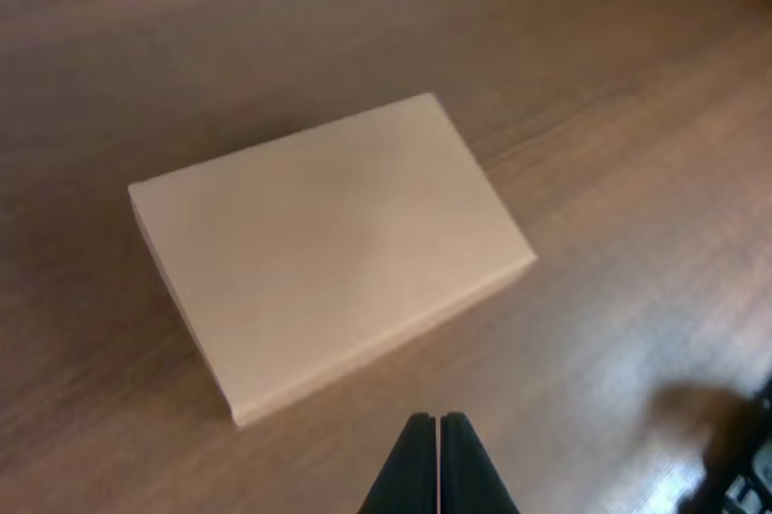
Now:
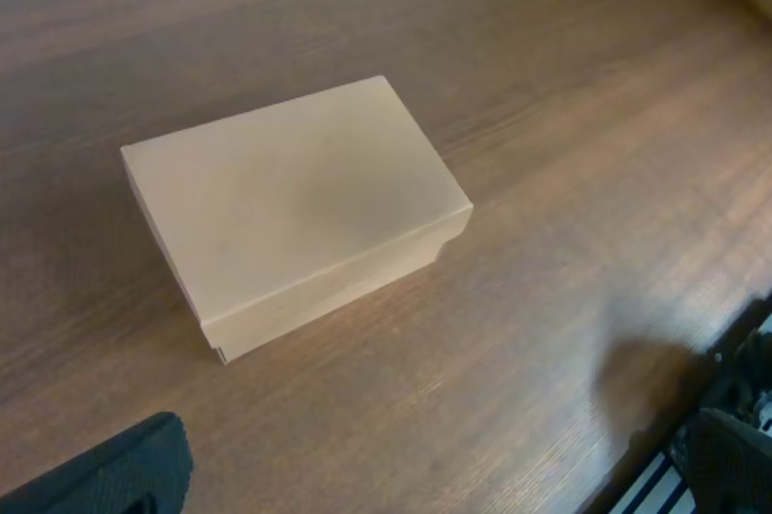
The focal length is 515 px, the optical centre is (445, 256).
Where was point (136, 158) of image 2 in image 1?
[146, 202]
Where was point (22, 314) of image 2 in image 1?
[10, 368]
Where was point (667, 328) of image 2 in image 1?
[714, 371]
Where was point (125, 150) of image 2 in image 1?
[133, 190]
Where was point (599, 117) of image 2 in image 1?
[645, 128]
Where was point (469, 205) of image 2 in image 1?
[530, 256]
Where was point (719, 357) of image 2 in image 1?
[767, 403]
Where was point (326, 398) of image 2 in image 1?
[358, 460]
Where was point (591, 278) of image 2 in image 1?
[638, 315]
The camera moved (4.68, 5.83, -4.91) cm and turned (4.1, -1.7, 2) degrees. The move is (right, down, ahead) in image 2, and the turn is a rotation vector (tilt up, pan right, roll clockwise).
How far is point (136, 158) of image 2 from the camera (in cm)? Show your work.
Match in image 1: (146, 202)
Lens distortion: small
Corrected for the turn = (146, 202) rotated by (-4.1, 1.7, -2) degrees = (166, 250)
Disparity in y = 250 - 158 = 92 px
Pixels from centre = 250 - 256 = -6 px
Depth = (focal length * move down - pixels from centre * move ahead) / disparity = (515 * 5.83 - (-6) * (-4.91)) / 92 = (3002.45 - 29.46) / 92 = 2972.99 / 92 = 32.3 cm
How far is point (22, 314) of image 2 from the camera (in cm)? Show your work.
Match in image 1: (10, 368)
Lens distortion: small
Corrected for the turn = (10, 368) rotated by (-4.1, 1.7, -2) degrees = (32, 419)
Disparity in y = 419 - 314 = 105 px
Pixels from centre = 419 - 256 = 163 px
Depth = (focal length * move down - pixels from centre * move ahead) / disparity = (515 * 5.83 - 163 * (-4.91)) / 105 = (3002.45 - (-800.33)) / 105 = 3802.78 / 105 = 36.2 cm
